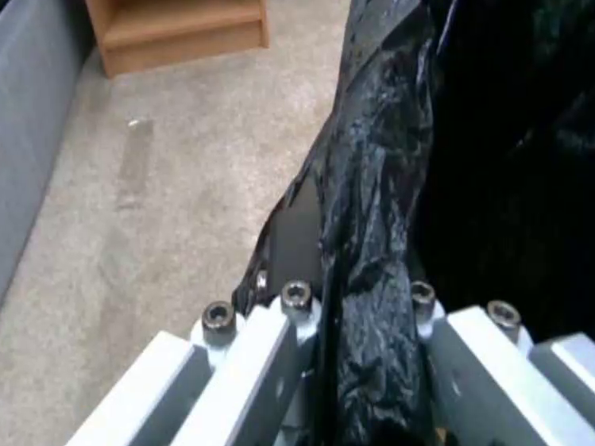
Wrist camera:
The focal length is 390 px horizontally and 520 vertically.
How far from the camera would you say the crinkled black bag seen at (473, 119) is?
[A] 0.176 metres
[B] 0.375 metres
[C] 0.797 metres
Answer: A
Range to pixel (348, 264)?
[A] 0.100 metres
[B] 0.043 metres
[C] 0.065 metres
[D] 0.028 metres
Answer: A
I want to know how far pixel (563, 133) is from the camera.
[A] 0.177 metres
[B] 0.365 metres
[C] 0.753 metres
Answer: A
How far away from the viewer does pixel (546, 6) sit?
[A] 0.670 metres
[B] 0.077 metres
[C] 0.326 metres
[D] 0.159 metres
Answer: D
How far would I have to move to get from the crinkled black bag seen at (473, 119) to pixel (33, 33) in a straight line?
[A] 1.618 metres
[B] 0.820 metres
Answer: B
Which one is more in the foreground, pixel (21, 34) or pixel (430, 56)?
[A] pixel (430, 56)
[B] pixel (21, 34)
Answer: A
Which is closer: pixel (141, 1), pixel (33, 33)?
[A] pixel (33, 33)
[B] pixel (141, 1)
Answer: A
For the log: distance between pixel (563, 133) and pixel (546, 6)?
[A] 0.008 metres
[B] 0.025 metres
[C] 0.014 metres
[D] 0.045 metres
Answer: D
